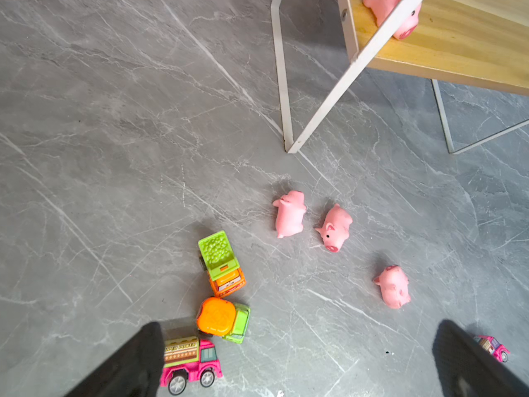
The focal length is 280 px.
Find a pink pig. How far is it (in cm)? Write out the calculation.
Position in the image: (334, 232)
Opposite edges: (323, 243), (347, 213)
Apparent size = √((347 − 323)² + (243 − 213)²) = 38 px
True size ≈ 4.1 cm
Distance = focal length × true size / apparent size = 280 × 4.1 / 38 = 30.2 cm
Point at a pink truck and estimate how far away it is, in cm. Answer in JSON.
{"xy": [191, 357], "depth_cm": 22.4}
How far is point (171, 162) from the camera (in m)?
0.283
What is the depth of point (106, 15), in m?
0.298
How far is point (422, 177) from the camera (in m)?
0.412
